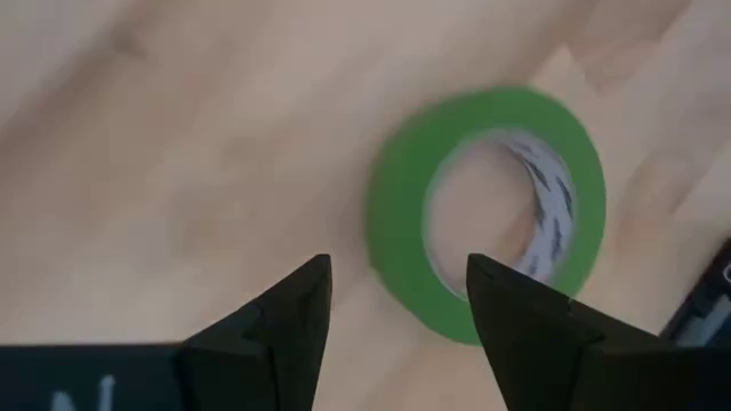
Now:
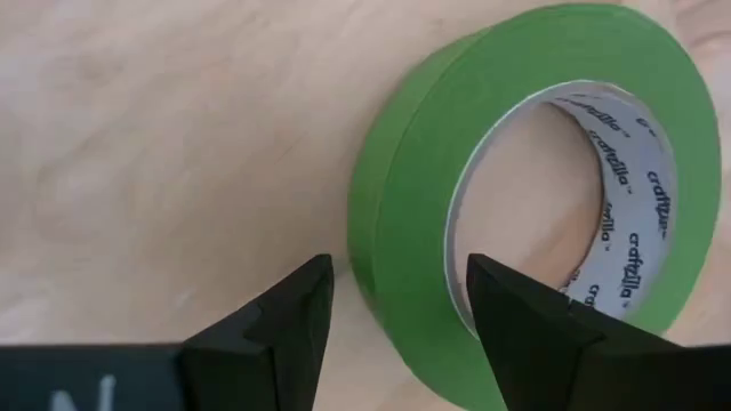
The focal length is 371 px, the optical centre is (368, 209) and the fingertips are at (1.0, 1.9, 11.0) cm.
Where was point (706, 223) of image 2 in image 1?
[599, 211]
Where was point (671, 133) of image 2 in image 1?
[566, 159]
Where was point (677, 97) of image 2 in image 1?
[566, 140]
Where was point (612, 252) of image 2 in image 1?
[545, 232]
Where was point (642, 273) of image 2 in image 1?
[562, 243]
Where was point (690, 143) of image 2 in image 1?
[579, 165]
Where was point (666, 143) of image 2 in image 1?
[564, 165]
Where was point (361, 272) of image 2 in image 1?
[373, 259]
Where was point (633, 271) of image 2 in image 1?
[556, 242]
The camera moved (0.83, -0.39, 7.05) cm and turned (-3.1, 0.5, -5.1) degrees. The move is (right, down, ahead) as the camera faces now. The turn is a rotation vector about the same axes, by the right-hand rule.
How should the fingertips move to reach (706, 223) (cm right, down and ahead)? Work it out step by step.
In image 1: (599, 211)
Lens distortion: small
Corrected for the turn = (599, 211) rotated by (3.1, -0.5, 5.1) degrees = (594, 211)
Disparity in x = 594 − 706 = -112 px
Pixels from centre = 594 − 368 = 226 px
Depth = (focal length × move right − pixels from centre × move ahead) / disparity = (371 × 0.83 − 226 × 7.05) / (-112) = (307.93 − 1593.3) / (-112) = -1285.37 / (-112) = 11.5 cm
Right of the camera = (x − centre x) × depth / focal length = (706 − 368) × 11.5 / 371 = 10.5 cm
Down from the camera = (y − centre y) × depth / focal length = (223 − 209) × 11.5 / 371 = 0.4 cm
From the fingertips = (right, down, depth) − fingertips = (10.5, 0.4, 11.5) − (1.0, 1.9, 11.0) = (9.5, -1.5, 0.5) cm
Would the fingertips close on that exact spot? no
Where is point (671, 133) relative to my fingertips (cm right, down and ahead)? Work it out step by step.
In image 1: (566, 159)
Lens distortion: small
Corrected for the turn = (566, 159) rotated by (3.1, -0.5, 5.1) degrees = (568, 156)
Disparity in x = 568 − 671 = -103 px
Pixels from centre = 568 − 368 = 200 px
Depth = (focal length × move right − pixels from centre × move ahead) / disparity = (371 × 0.83 − 200 × 7.05) / (-103) = (307.93 − 1410) / (-103) = -1102.07 / (-103) = 10.7 cm
Right of the camera = (x − centre x) × depth / focal length = (671 − 368) × 10.7 / 371 = 8.7 cm
Down from the camera = (y − centre y) × depth / focal length = (133 − 209) × 10.7 / 371 = -2.2 cm
From the fingertips = (right, down, depth) − fingertips = (8.7, -2.2, 10.7) − (1.0, 1.9, 11.0) = (7.7, -4.1, -0.3) cm
Would the fingertips close on that exact spot? no
